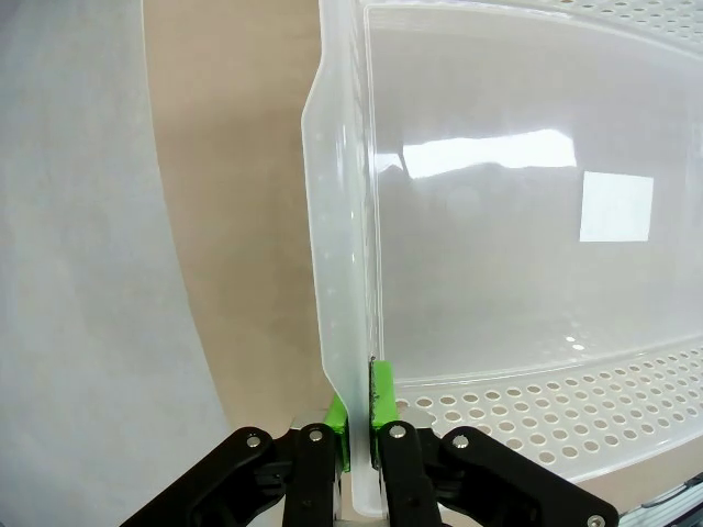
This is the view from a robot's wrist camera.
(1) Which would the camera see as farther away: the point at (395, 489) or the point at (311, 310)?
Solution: point at (311, 310)
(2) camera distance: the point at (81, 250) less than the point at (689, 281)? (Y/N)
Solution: N
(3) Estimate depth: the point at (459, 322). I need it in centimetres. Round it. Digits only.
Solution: 19
